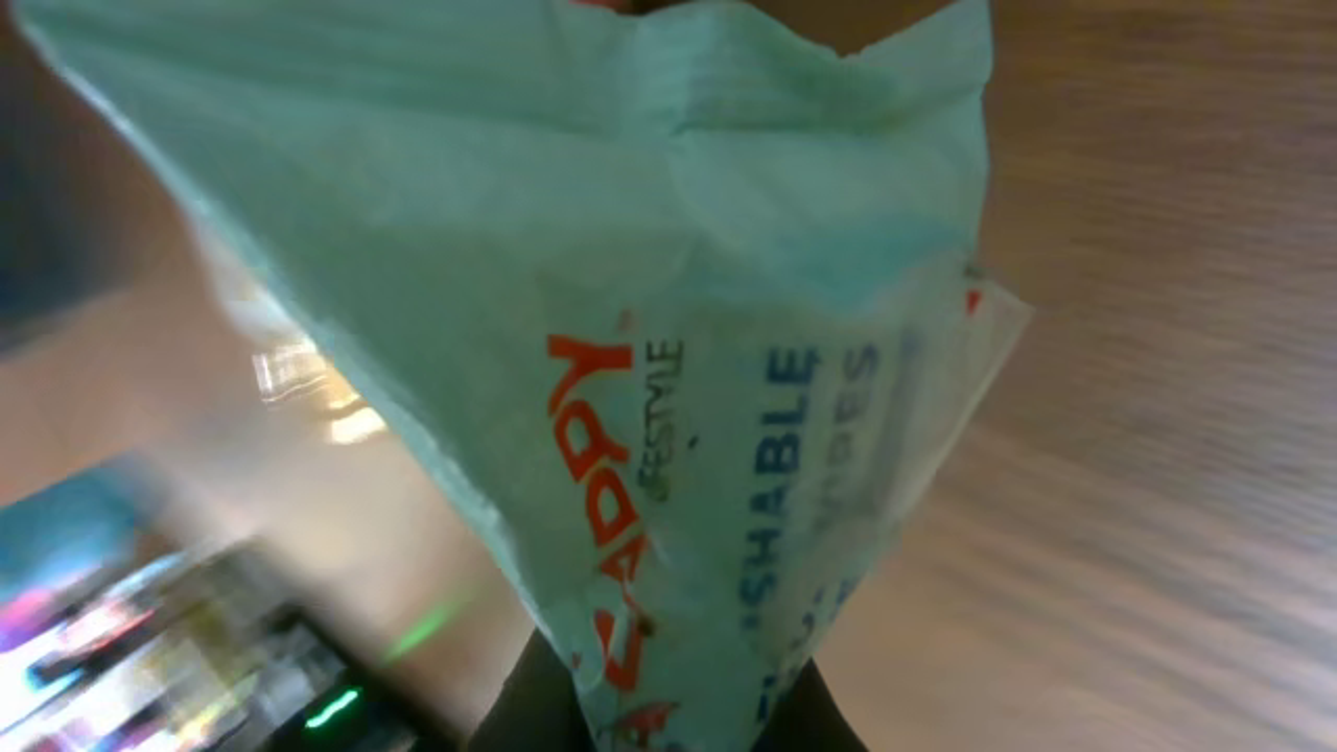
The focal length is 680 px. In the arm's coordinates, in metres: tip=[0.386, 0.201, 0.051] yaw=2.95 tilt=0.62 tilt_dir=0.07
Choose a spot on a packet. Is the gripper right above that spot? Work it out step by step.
Packet: at (642, 414)
Where the gripper would land: (832, 415)
Gap right in the picture ≈ 0.000 m
Gap up in the picture ≈ 0.040 m
Picture right, in the arm's axes = (cos(yaw), sin(yaw)) = (cos(2.95), sin(2.95)) = (-0.982, 0.190)
Picture up, in the arm's axes = (-sin(yaw), cos(yaw)) = (-0.190, -0.982)
Move = gap right · picture right + gap up · picture up = 0.000 · (-0.982, 0.190) + 0.040 · (-0.190, -0.982) = (-0.008, -0.039) m
Goal = tip + move = (0.386, 0.201) + (-0.008, -0.039) = (0.378, 0.162) m
Distance to move = √((-0.008)² + (-0.039)²) = 0.040 m
Lined up (within 0.02 m)? 0.040 ≥ 0.02, so no
